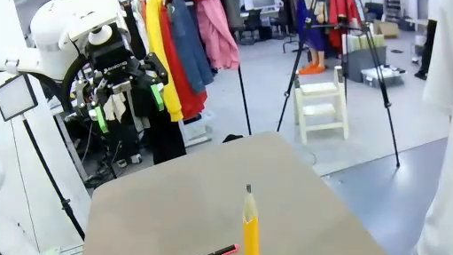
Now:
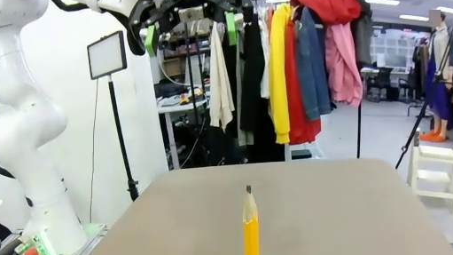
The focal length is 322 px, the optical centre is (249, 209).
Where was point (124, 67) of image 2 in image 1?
[35, 104]
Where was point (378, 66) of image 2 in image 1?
[247, 9]
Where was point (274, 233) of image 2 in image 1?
[211, 219]
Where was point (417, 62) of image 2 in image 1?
[285, 1]
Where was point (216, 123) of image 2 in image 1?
[112, 117]
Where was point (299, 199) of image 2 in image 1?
[218, 185]
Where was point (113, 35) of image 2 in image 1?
[18, 76]
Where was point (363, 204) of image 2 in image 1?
[267, 177]
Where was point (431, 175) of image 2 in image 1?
[316, 110]
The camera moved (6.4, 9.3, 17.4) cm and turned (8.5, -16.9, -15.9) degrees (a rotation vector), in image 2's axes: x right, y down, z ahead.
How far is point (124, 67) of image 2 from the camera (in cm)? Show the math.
Match in image 1: (35, 104)
Lens distortion: too large to triangulate
Depth by eye ≈ 85.1 cm
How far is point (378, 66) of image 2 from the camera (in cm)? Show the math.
Match in image 1: (247, 9)
Lens distortion: too large to triangulate
Depth by eye ≈ 504.0 cm
